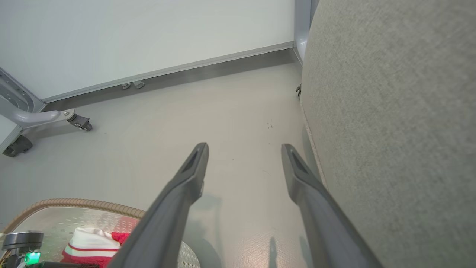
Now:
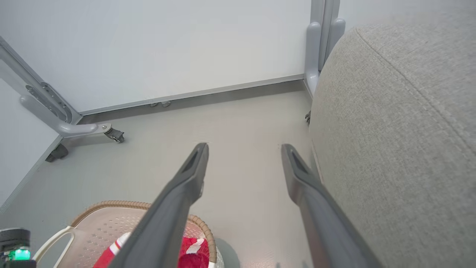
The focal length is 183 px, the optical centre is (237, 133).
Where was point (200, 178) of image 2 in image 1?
on the gripper
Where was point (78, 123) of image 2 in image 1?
[40, 111]
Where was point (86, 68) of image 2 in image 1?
[38, 45]
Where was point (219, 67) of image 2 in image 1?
[195, 36]
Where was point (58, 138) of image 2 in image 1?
[16, 129]
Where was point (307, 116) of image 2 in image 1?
[298, 89]
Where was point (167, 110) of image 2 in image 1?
[142, 92]
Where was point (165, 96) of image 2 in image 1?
[136, 75]
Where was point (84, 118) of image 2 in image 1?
[48, 107]
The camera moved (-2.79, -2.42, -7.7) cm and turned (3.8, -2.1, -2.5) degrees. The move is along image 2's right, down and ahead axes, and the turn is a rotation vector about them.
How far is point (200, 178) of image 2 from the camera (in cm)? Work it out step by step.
In image 1: it moves with the camera, so can't triangulate
Depth by eye: about 9.1 cm
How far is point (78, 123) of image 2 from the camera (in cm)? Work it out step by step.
In image 1: (40, 111)
Lens distortion: too large to triangulate
Depth by eye: about 76.2 cm
